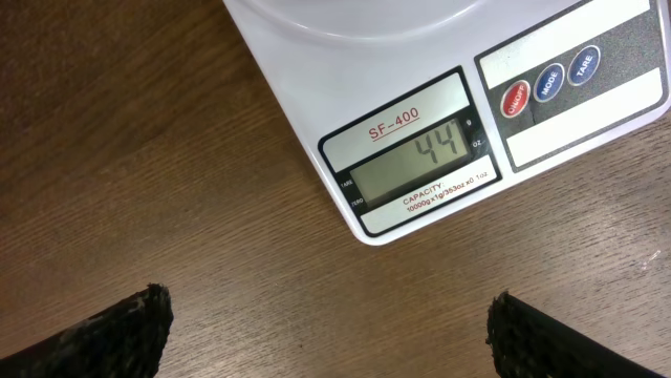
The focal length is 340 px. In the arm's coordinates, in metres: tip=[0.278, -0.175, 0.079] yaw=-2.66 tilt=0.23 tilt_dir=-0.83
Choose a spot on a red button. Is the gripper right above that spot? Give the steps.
Red button: pixel (516, 98)
Going straight down, the gripper lands at: (343, 225)
Offset right in the picture ≈ 0.072 m
Offset up in the picture ≈ 0.060 m
Picture right, in the arm's axes = (cos(yaw), sin(yaw)) = (cos(-2.66), sin(-2.66)) = (-0.886, -0.463)
Picture up, in the arm's axes = (-sin(yaw), cos(yaw)) = (0.463, -0.886)
Move = offset right · picture right + offset up · picture up = 0.072 · (-0.886, -0.463) + 0.060 · (0.463, -0.886) = (-0.036, -0.086) m
New position = tip + move = (0.278, -0.175) + (-0.036, -0.086) = (0.242, -0.261) m
Distance to move = √((-0.036)² + (-0.086)²) = 0.093 m
Lined up (within 0.02 m)? 0.093 ≥ 0.02, so no
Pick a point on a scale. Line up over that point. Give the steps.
Scale: pixel (444, 95)
Going straight down, the gripper lands at: (343, 225)
Offset right in the picture ≈ 0.041 m
Offset up in the picture ≈ 0.062 m
Picture right, in the arm's axes = (cos(yaw), sin(yaw)) = (cos(-2.66), sin(-2.66)) = (-0.886, -0.463)
Picture up, in the arm's axes = (-sin(yaw), cos(yaw)) = (0.463, -0.886)
Move = offset right · picture right + offset up · picture up = 0.041 · (-0.886, -0.463) + 0.062 · (0.463, -0.886) = (-0.008, -0.074) m
New position = tip + move = (0.278, -0.175) + (-0.008, -0.074) = (0.270, -0.249) m
Distance to move = √((-0.008)² + (-0.074)²) = 0.074 m
Lined up before moving (within 0.02 m)? 0.074 ≥ 0.02, so no
